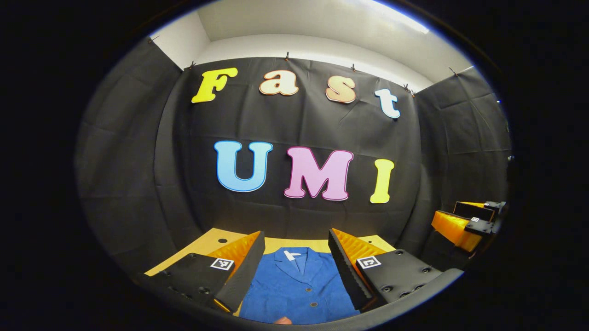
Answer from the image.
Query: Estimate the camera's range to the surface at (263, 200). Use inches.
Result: 31 in
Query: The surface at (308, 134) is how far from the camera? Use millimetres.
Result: 762 mm
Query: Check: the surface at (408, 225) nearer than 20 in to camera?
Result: Nope
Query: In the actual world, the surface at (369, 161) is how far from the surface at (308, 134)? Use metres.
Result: 0.40 m
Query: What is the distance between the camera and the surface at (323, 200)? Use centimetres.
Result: 79 cm
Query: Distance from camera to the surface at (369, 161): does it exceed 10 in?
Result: Yep
